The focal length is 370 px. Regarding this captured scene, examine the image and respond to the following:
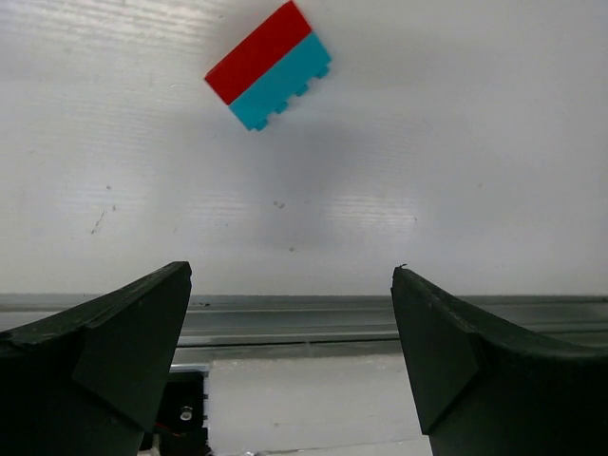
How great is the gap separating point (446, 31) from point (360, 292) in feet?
0.69

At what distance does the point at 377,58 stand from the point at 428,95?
4.7cm

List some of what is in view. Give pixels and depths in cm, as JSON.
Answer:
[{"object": "desk", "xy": [427, 171], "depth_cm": 28.8}, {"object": "red brick", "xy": [258, 52], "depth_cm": 20.3}, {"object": "cyan brick", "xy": [282, 84], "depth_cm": 21.3}]

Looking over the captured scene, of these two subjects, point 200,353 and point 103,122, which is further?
point 200,353

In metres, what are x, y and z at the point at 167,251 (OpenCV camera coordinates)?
(-0.103, 0.015, 0.281)

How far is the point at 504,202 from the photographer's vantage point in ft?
1.03

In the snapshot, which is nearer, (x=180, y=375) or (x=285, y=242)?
(x=285, y=242)

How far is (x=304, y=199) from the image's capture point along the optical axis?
0.28m

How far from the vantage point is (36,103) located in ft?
0.73

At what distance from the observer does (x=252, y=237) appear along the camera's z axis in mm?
288

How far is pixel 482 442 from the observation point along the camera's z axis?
0.249 ft

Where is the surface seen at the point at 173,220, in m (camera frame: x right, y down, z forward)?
(-0.095, -0.008, 0.271)

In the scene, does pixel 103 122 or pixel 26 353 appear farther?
pixel 103 122

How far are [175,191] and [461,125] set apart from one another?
0.21m

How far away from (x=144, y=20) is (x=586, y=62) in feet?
1.00

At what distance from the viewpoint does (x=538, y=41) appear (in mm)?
257

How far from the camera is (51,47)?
0.21 m

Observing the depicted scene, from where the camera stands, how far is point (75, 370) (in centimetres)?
7.7
